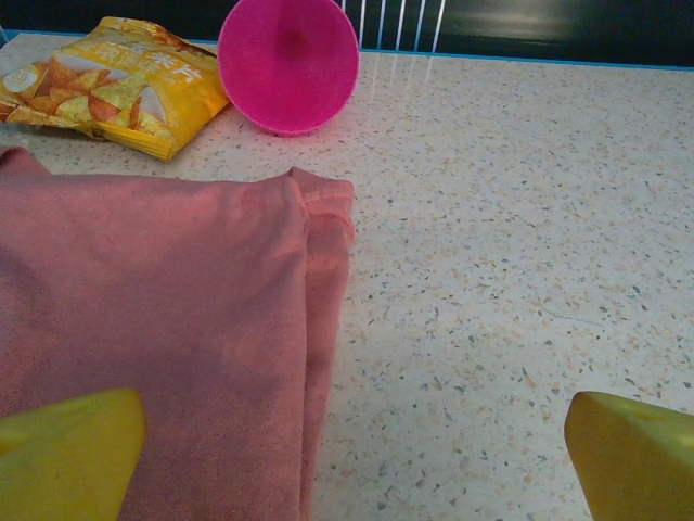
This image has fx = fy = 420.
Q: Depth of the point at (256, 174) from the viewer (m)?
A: 0.258
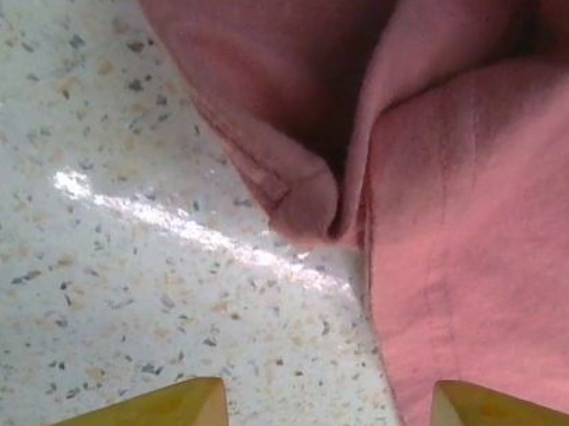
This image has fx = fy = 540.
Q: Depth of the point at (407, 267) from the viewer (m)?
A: 0.143
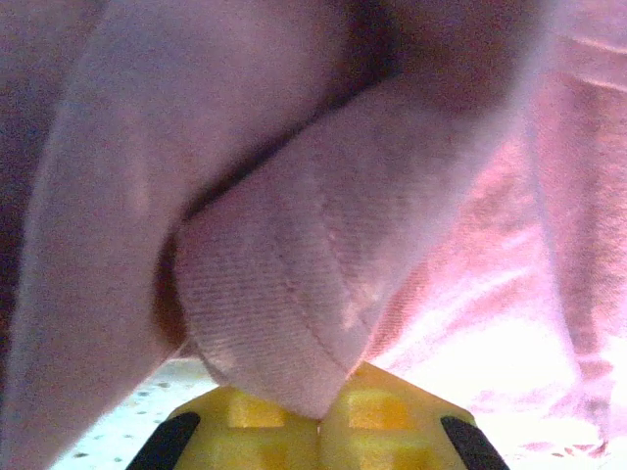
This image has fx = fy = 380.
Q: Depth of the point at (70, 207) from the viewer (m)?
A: 0.064
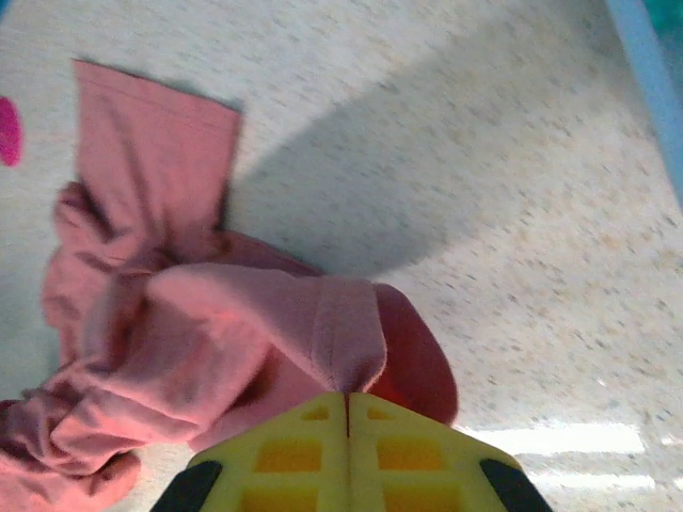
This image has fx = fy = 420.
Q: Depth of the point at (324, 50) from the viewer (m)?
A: 0.229
